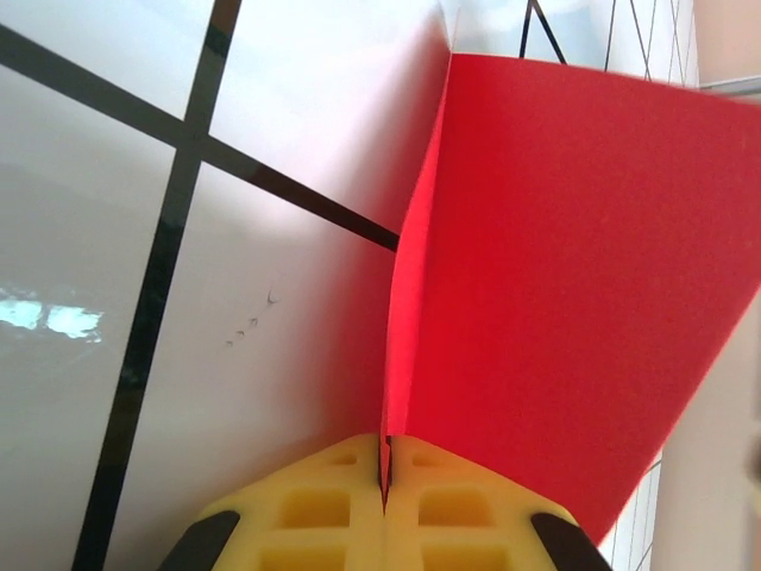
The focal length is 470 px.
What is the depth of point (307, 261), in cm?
8.5
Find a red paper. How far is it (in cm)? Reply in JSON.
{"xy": [585, 238], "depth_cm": 9.0}
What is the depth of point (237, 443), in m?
0.075
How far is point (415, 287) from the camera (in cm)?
10.4
